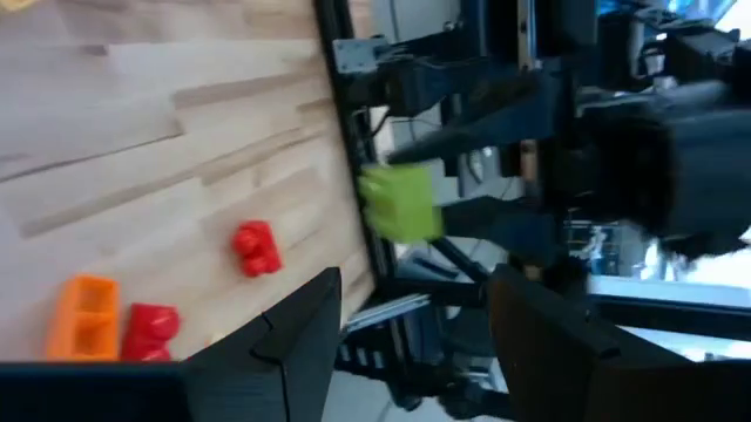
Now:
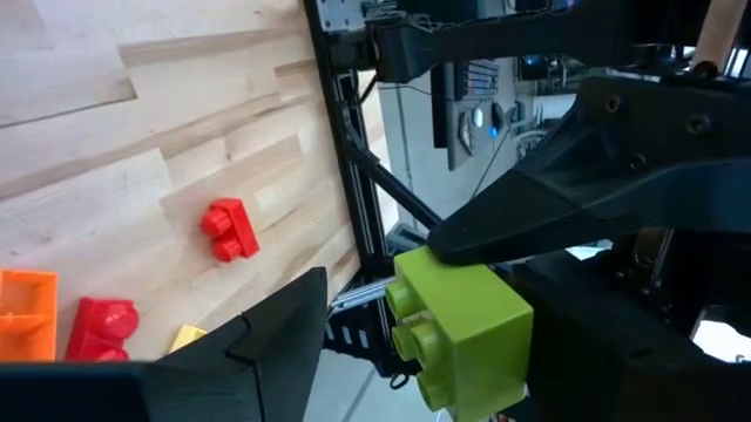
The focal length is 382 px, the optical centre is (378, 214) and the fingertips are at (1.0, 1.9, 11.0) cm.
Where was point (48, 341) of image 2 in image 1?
[108, 340]
